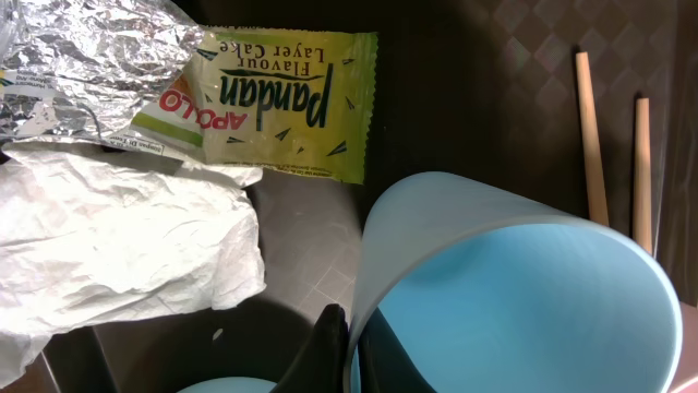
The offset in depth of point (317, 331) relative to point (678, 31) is -2.9 in.
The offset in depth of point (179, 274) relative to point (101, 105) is 1.2 in.
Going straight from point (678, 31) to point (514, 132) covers 3.2 in.
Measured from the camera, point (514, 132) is 6.1 in away.
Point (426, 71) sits 5.7 in from the camera.
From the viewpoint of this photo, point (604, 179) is 6.4 in away.
